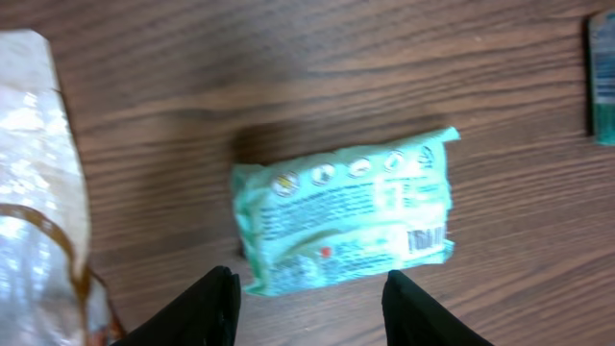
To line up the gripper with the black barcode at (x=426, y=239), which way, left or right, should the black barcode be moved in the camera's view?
Left.
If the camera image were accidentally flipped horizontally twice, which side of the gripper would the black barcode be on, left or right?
Right.
